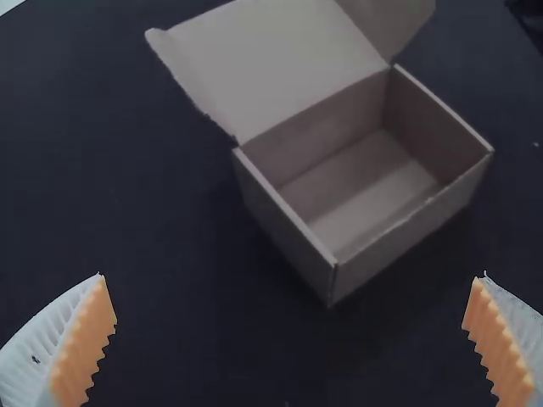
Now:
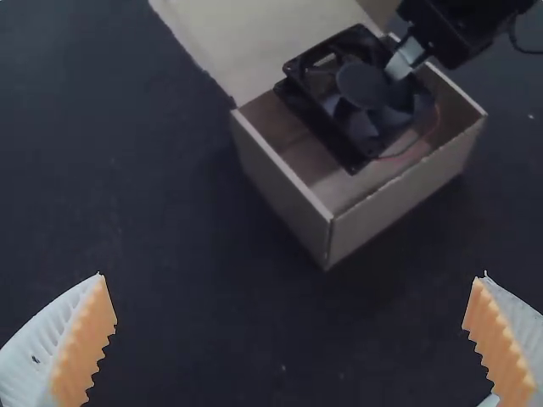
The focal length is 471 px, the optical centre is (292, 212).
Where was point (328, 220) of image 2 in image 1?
[332, 265]
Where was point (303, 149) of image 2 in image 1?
[305, 184]
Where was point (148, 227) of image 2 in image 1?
[147, 264]
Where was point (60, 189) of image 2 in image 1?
[58, 221]
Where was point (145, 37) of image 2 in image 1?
[144, 64]
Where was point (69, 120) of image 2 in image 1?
[66, 150]
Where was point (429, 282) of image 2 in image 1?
[433, 321]
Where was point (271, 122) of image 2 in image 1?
[273, 158]
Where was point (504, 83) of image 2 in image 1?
[509, 111]
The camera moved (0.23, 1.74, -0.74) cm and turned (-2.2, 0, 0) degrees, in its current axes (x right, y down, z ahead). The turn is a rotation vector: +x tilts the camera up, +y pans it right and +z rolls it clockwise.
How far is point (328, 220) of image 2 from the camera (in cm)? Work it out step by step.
Same point in image 1: (332, 265)
Lens distortion: small
With the camera's turn undone = (332, 265) rotated by (2.2, 0, 0) degrees = (332, 247)
Parallax in y = 247 − 220 = 27 px
Pixels from centre = 247 − 212 = 35 px
Depth = (focal length × move down − pixels from centre × move ahead) ÷ parallax = (471 × 1.74 − 35 × (-0.74)) ÷ 27 = (819.54 − (-25.9)) ÷ 27 = 845.44 ÷ 27 = 31.3 cm
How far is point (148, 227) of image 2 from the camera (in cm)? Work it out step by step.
Same point in image 1: (147, 264)
Lens distortion: too large to triangulate
Depth by eye ≈ 41.3 cm
